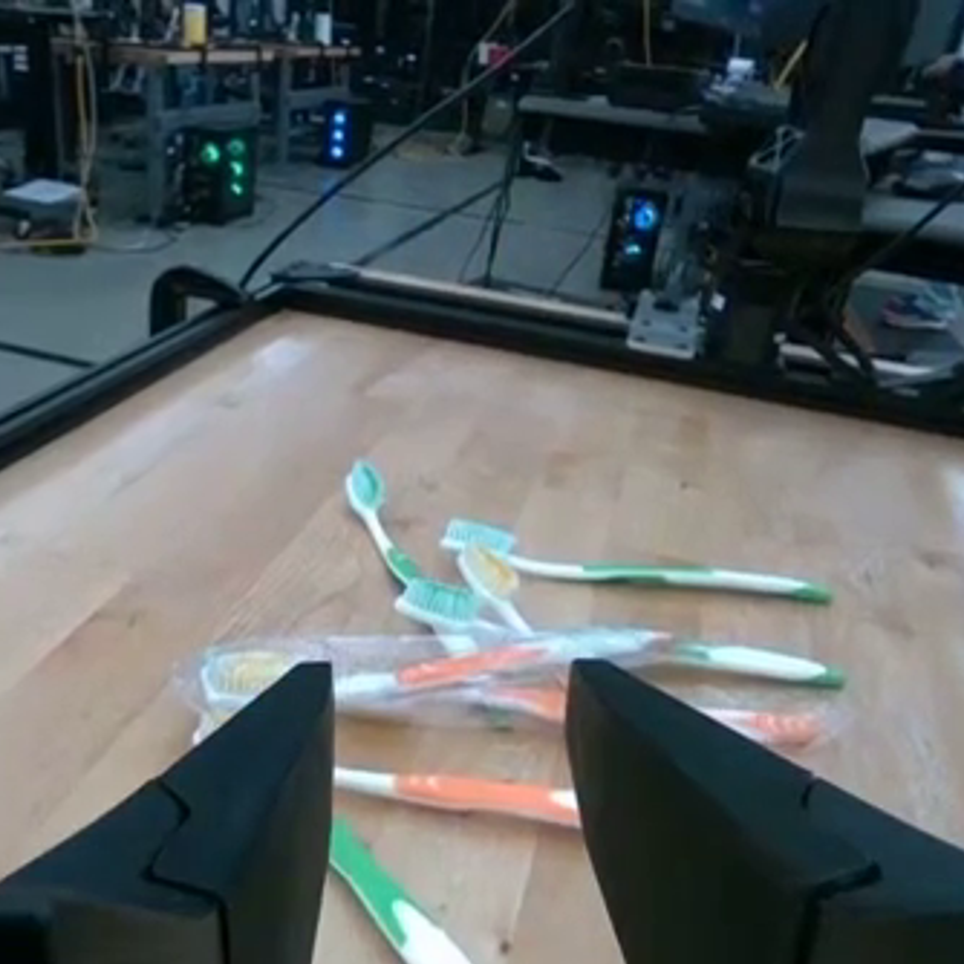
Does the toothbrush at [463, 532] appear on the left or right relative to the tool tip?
right
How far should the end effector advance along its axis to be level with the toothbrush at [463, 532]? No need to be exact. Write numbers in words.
twelve inches
